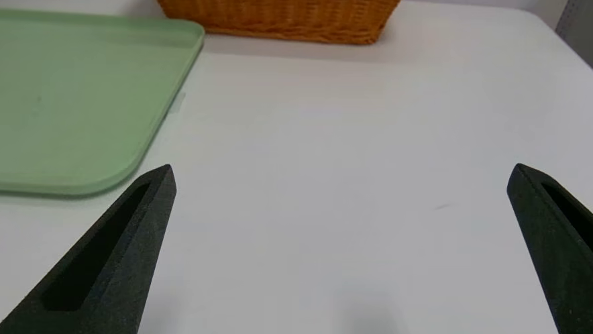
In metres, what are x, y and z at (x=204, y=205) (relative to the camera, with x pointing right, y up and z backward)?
(-0.057, -0.024, -0.269)

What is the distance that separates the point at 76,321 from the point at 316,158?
0.25 metres

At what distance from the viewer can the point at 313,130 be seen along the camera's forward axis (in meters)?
0.34

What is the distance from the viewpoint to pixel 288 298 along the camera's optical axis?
218 millimetres

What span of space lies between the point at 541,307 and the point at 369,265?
0.09 metres

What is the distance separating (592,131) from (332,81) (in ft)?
0.74

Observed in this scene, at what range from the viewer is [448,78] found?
1.407 ft

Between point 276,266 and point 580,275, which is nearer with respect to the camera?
point 580,275

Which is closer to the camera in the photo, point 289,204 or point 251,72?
point 289,204

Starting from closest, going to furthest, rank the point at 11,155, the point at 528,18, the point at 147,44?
the point at 11,155
the point at 147,44
the point at 528,18

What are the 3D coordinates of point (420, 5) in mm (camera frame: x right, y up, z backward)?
(166, 216, -596)

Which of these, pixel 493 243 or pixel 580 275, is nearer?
pixel 580 275

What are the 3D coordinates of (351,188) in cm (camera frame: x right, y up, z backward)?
(3.7, -1.4, -28.9)

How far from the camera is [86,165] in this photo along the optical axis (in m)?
0.29

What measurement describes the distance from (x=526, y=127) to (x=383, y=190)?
0.534 feet

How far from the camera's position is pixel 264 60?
435mm

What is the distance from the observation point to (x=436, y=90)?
409 mm

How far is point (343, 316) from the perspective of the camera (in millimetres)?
211

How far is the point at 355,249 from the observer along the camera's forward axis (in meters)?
0.25

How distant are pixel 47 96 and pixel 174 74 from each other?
0.10m

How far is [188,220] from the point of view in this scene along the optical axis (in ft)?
0.84

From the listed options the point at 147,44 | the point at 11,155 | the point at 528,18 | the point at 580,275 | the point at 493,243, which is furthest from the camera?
the point at 528,18

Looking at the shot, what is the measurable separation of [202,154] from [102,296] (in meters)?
0.24
